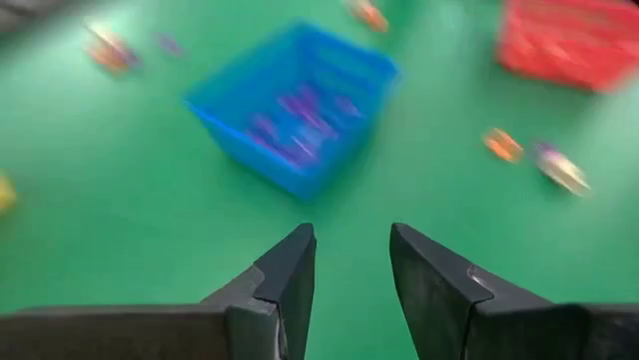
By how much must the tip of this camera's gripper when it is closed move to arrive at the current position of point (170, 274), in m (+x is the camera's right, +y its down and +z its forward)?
(-0.108, 0.040, 0.097)

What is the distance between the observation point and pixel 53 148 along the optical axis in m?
0.262

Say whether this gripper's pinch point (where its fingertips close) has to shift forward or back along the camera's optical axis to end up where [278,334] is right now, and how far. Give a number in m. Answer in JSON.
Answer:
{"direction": "back", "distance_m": 0.051}

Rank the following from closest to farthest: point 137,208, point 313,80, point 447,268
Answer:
point 447,268 < point 137,208 < point 313,80

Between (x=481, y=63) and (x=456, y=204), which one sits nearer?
(x=456, y=204)

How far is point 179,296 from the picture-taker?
19.9 centimetres

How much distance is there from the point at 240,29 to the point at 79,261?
1.055 ft

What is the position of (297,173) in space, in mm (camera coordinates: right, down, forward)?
(-18, -6, 228)

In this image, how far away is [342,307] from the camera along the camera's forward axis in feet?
0.677

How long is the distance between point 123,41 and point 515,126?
451 millimetres

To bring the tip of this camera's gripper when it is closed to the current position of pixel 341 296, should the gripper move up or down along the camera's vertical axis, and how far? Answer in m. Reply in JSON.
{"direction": "down", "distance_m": 0.055}

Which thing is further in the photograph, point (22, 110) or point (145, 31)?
point (145, 31)

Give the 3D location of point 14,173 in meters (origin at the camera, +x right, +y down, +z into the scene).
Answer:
(-0.232, -0.007, 0.241)

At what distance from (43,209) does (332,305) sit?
0.212 metres

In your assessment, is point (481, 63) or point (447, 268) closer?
point (447, 268)

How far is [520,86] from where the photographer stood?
1.279 ft

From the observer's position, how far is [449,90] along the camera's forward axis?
0.373 m

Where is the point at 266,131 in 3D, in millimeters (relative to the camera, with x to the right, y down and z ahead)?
(-52, -47, 298)

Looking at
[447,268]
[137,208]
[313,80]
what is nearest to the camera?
[447,268]

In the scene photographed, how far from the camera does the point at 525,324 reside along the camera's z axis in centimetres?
4.4

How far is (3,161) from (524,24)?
0.519m

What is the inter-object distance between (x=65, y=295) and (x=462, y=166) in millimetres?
318

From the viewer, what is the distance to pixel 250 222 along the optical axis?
241 millimetres

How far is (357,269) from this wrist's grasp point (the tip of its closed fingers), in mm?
124

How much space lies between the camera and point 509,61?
38.4cm

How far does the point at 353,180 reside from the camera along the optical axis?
0.278 metres
